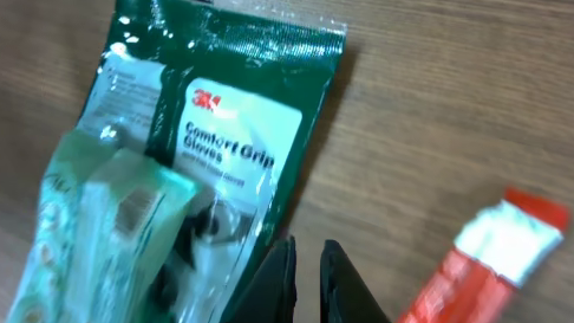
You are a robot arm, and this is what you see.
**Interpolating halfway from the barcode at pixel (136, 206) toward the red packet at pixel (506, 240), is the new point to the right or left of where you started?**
right

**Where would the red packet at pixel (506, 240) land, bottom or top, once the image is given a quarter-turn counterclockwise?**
top

